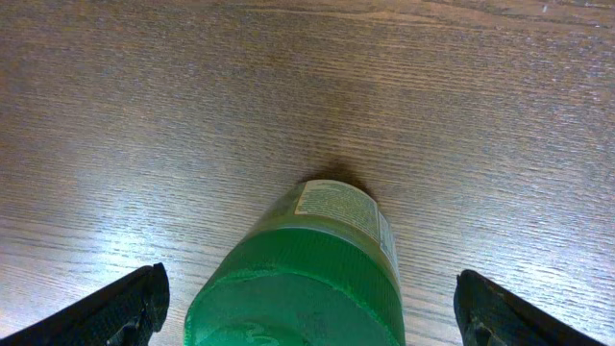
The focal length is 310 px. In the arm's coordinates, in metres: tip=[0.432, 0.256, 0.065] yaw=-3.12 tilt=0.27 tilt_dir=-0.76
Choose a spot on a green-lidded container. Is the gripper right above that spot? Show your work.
Green-lidded container: pixel (300, 289)
Where the gripper would land: (304, 286)
Gap right in the image ≈ 0.002 m
Gap up in the image ≈ 0.009 m
Image right, in the arm's axes = (cos(yaw), sin(yaw)) = (cos(-3.12), sin(-3.12)) = (-1.000, -0.022)
Image up, in the arm's axes = (-sin(yaw), cos(yaw)) = (0.022, -1.000)
Move = gap right × image right + gap up × image up = 0.002 × (-1.000, -0.022) + 0.009 × (0.022, -1.000) = (-0.002, -0.009) m
Goal = tip + move = (0.432, 0.256) + (-0.002, -0.009) = (0.430, 0.247) m
Length of the move = √((-0.002)² + (-0.009)²) = 0.009 m
Lined up (within 0.02 m)? 0.009 < 0.02, so yes
